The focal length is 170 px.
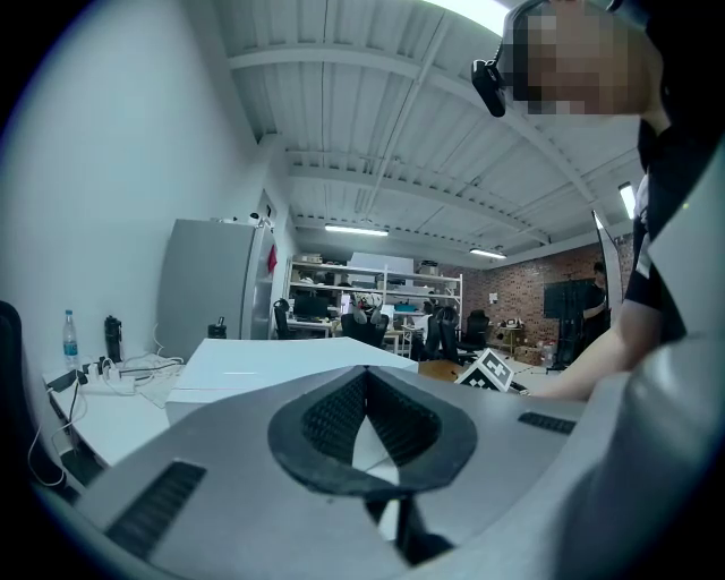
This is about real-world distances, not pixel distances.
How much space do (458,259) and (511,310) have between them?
6.598ft

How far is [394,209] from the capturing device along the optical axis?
3.016 metres

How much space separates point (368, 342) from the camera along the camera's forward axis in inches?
68.93

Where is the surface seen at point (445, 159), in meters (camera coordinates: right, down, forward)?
(1.001, -1.510, 1.693)

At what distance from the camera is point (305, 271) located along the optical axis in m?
3.612

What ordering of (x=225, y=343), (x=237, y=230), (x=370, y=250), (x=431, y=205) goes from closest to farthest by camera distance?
(x=225, y=343) → (x=237, y=230) → (x=431, y=205) → (x=370, y=250)

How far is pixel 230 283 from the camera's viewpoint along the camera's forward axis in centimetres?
71.4

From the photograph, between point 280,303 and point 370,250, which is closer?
point 280,303

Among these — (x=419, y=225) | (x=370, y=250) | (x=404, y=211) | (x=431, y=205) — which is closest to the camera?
(x=431, y=205)

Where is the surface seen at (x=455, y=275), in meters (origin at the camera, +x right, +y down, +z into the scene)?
(2.732, -0.216, 4.687)

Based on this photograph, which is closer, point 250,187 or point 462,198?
point 250,187

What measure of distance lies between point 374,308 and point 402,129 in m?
1.899

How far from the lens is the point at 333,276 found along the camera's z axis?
387.9cm

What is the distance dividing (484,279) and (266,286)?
561.0 centimetres

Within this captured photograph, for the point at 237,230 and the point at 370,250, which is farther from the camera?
the point at 370,250

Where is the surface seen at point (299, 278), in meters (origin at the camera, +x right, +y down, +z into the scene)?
(-1.289, -0.103, 3.339)

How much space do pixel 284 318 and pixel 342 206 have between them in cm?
223.4

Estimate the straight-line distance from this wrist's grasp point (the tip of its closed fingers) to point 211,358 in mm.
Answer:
337

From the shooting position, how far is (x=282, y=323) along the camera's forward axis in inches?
80.68

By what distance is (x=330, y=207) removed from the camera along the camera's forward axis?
313.8 cm

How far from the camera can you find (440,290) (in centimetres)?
432.8

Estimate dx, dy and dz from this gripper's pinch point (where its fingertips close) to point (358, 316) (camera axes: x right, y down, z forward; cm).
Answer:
(-5.4, 27.1, 152.3)

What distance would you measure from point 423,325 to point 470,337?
3.875ft

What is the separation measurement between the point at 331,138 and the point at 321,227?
2.134m

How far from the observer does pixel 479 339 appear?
299.3 cm

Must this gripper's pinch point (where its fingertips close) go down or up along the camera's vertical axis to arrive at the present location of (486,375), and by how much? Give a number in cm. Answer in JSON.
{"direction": "down", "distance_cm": 8.3}

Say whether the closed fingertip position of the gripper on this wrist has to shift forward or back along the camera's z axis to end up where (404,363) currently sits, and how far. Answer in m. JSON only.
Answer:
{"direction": "forward", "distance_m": 0.258}
